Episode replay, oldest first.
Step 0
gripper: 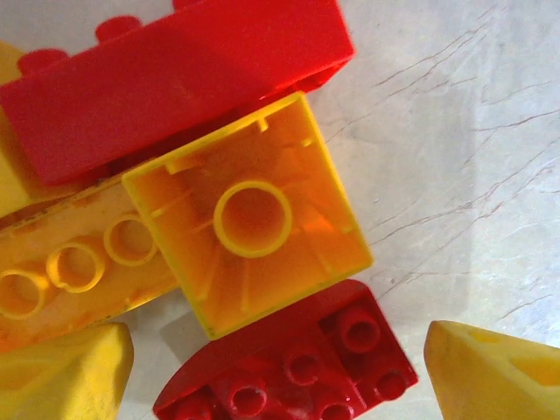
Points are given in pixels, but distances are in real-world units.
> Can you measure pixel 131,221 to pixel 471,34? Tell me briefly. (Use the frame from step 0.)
They're about 105 mm apart.
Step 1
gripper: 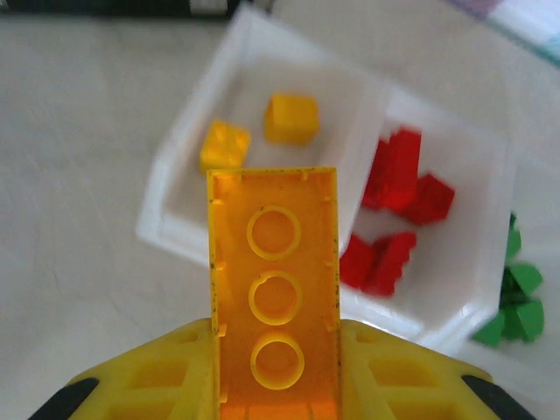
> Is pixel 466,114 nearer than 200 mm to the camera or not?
No
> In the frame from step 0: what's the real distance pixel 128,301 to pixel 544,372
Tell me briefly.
About 96 mm.
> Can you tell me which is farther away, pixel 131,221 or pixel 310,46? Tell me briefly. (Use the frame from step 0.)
Pixel 131,221 sits farther back.
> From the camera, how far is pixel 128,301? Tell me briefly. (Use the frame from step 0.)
88 mm from the camera.
